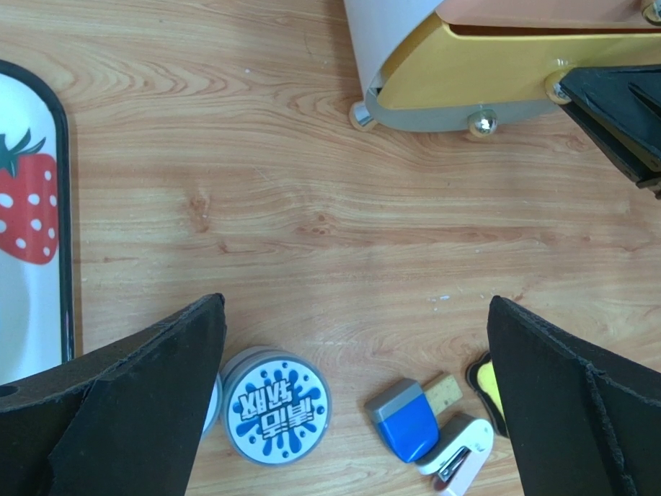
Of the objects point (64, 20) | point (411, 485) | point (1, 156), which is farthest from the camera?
point (411, 485)

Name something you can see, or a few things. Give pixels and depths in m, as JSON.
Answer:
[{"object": "white strawberry-print tray", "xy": [9, 115], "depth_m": 0.309}]

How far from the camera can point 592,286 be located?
1.465ft

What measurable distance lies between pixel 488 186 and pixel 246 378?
280 mm

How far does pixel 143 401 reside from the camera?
94mm

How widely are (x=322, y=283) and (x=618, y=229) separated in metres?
0.326

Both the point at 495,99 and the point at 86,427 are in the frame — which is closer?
the point at 86,427

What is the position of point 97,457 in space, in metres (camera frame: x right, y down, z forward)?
(-0.038, 0.035, 0.079)

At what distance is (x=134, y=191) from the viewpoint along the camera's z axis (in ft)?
1.087

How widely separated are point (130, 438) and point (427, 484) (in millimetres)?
338

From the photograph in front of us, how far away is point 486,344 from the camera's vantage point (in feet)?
1.317

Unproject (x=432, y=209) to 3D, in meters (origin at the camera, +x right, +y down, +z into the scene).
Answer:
(0.088, -0.033, 0.402)

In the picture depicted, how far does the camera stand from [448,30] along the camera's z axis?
0.218m

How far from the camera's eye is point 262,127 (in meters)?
0.365

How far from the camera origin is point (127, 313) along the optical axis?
32.0 centimetres

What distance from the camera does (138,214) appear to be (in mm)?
330

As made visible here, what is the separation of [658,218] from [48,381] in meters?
0.577

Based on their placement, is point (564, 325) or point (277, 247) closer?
point (277, 247)
